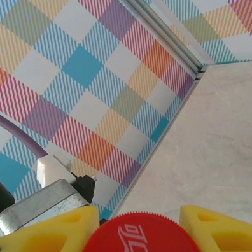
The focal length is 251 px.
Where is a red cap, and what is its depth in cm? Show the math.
Location: (140, 247)
Edge pixels: (86, 244), (195, 244)
Size in the image = 195 - 86 = 109 px
True size ≈ 2.9 cm
Distance from the camera = focal length × true size / size in the image = 251 × 2.9 / 109 = 6.7 cm
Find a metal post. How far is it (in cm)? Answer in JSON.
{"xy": [153, 18], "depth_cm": 74.2}
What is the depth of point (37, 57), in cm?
62.9
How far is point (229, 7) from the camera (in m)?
0.564
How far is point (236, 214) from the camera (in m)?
0.443
